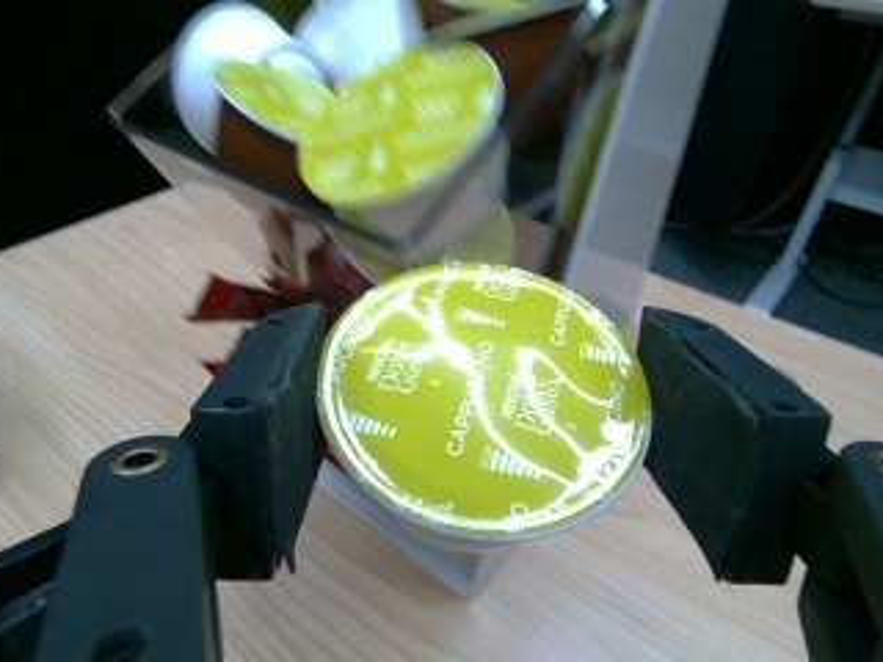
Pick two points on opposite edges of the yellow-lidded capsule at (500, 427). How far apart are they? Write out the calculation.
Actual size ≈ 5.1 cm
Opposite edges: (349, 310), (603, 508)
Size in the image = √((603 − 349)² + (508 − 310)²) = 322 px
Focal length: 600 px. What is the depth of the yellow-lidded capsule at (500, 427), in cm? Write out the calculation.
Distance from the camera = focal length × actual size / size in the image = 600 × 5.1 / 322 = 9.5 cm
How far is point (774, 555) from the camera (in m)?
0.076
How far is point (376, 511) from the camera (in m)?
0.311
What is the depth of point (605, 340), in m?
0.099
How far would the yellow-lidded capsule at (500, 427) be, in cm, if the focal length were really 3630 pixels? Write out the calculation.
Distance from the camera = focal length × actual size / size in the image = 3630 × 5.1 / 322 = 57.5 cm
